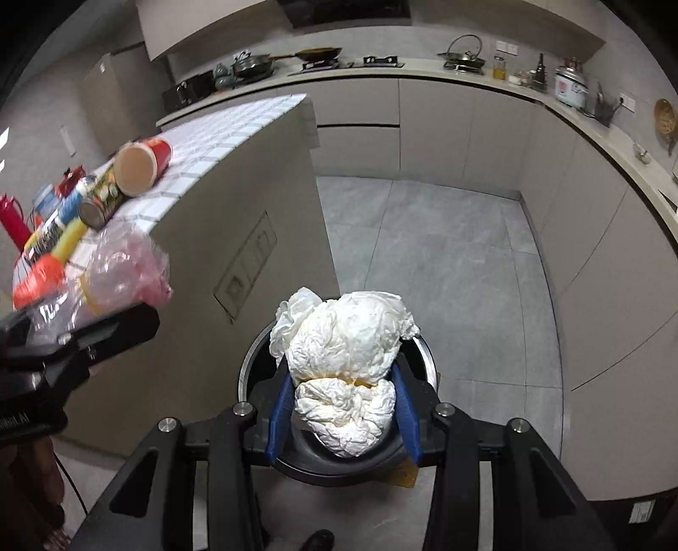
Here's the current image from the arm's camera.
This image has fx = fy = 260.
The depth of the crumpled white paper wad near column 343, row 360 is 9.7 centimetres.
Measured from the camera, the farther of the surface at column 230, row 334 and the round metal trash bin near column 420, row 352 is the surface at column 230, row 334.
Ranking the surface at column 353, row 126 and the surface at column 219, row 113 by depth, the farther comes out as the surface at column 353, row 126.
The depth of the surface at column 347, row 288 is 120.8 centimetres.
